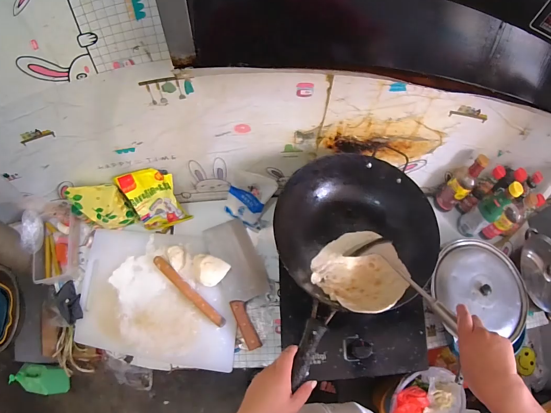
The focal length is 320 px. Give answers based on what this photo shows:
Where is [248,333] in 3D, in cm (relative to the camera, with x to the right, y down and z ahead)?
(-6.3, 27.4, 66.5)

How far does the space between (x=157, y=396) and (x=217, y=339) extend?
0.818m

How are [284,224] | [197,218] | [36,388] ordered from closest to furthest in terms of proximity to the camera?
[284,224] < [197,218] < [36,388]

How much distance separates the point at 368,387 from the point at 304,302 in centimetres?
85.3

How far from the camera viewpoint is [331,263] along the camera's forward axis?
2.024 feet

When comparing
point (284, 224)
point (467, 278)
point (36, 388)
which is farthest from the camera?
point (36, 388)

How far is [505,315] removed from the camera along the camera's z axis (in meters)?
0.588

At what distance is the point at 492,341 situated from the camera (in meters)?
0.296

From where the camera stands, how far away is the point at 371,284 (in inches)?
23.24

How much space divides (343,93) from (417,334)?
0.522 metres

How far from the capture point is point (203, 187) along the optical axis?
0.804 m

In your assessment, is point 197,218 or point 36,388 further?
point 36,388

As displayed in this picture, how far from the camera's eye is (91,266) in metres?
0.765

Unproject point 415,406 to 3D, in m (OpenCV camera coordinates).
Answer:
(0.430, 0.606, 0.781)

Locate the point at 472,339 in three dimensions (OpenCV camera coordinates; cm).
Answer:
(23.8, 15.3, 31.1)

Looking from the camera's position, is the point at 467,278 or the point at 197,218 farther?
the point at 197,218

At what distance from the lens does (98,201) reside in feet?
2.275

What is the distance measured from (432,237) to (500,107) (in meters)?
0.321

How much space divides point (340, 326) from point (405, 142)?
0.430 metres

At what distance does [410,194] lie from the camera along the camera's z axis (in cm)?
62.2

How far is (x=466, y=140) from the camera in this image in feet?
2.128

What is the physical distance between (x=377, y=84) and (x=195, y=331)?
0.637 meters
